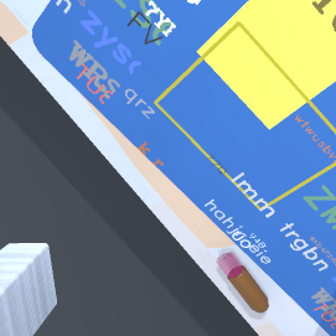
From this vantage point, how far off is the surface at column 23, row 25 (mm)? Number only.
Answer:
302
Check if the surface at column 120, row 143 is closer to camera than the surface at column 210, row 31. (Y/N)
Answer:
N
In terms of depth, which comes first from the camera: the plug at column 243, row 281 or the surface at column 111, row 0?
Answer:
surface at column 111, row 0
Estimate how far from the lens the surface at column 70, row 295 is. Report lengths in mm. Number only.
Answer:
557
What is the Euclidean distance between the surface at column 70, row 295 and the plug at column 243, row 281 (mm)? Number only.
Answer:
282
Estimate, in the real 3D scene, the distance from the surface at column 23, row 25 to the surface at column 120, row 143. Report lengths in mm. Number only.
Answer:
88
